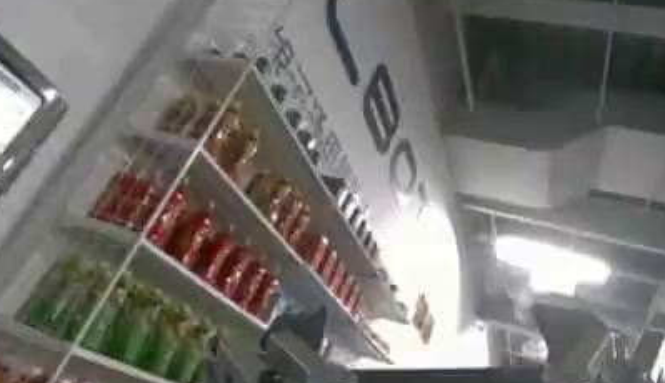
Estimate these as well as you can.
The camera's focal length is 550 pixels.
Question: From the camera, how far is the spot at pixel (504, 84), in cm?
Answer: around 470 centimeters

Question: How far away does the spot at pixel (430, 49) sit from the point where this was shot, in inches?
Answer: around 156 inches

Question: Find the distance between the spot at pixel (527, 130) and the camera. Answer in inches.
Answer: around 174 inches

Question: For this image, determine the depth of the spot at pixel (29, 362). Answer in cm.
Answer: around 136 centimeters

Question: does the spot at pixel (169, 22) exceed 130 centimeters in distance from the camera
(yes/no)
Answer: yes

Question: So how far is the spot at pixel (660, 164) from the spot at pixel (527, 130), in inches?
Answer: around 46 inches

